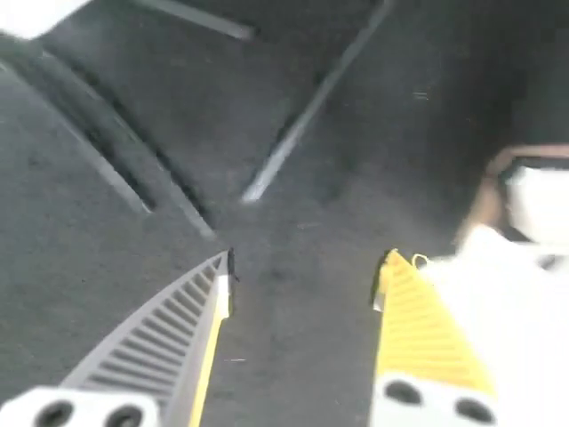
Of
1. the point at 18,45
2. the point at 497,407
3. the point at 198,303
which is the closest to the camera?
the point at 497,407

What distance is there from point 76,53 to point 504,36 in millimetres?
151

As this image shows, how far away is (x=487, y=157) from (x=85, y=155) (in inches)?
6.30

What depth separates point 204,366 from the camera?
0.318 feet

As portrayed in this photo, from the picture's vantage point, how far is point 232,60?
0.468 ft

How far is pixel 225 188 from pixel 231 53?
5.1cm

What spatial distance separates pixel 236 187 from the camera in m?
0.16

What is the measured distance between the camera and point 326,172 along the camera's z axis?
0.542 ft

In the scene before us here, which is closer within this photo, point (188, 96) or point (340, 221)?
point (188, 96)

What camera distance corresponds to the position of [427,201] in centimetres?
17.6

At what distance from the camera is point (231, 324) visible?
0.20 metres

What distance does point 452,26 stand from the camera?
0.475ft

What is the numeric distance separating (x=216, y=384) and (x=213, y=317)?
12.4 centimetres

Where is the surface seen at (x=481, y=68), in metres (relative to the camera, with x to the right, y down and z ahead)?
(0.078, -0.052, 0.153)

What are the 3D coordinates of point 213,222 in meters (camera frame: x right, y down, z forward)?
(-0.025, 0.006, 0.170)

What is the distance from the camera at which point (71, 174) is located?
6.07 inches

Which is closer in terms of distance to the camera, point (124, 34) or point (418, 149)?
point (124, 34)

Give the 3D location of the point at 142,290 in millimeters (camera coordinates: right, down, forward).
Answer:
(-59, 36, 181)

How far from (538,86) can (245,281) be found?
0.471 feet

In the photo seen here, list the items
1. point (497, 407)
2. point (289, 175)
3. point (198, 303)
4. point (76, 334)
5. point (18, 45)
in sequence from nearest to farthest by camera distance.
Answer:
1. point (497, 407)
2. point (198, 303)
3. point (18, 45)
4. point (289, 175)
5. point (76, 334)

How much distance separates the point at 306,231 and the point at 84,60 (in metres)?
0.11

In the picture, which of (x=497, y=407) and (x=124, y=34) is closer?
(x=497, y=407)

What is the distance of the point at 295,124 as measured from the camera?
15.5cm
